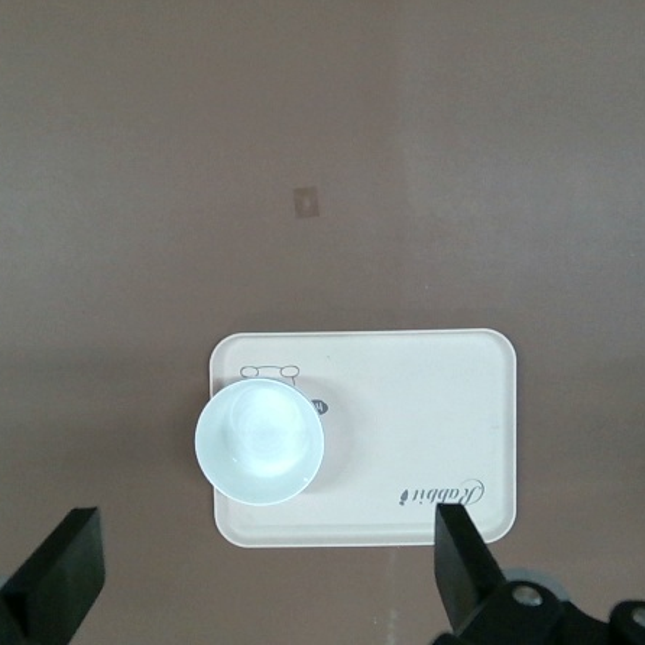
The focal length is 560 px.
The cup at 259,428 is approximately one hundred nineteen millimetres in width.
Taking depth into account, the tray at 415,407 and the cup at 259,428 are one hundred fifty-nine millimetres apart.
The camera's distance to the tray at 415,407 comes out to five hundred sixty-eight millimetres.
